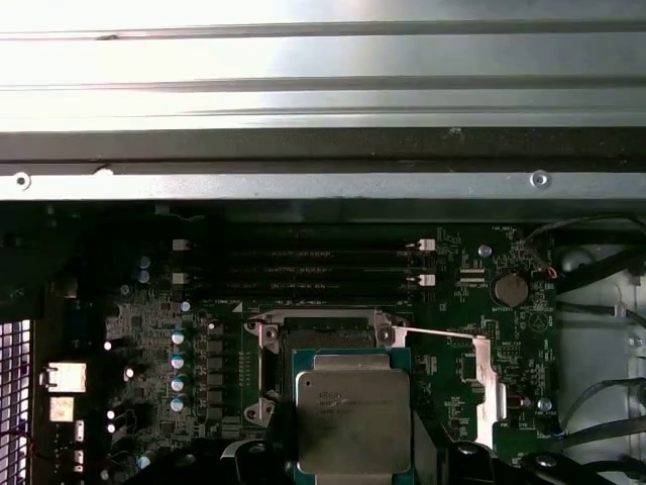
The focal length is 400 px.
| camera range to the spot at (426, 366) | 0.248 meters |
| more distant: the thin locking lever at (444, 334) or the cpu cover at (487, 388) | The thin locking lever |
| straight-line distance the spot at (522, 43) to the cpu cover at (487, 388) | 0.236 meters |
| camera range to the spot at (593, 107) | 0.275 meters |
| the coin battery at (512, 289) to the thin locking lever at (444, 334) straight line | 0.049 meters |
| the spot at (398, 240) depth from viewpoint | 0.251 meters |
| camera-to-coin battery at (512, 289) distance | 0.243 meters |
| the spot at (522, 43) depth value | 0.279 meters |
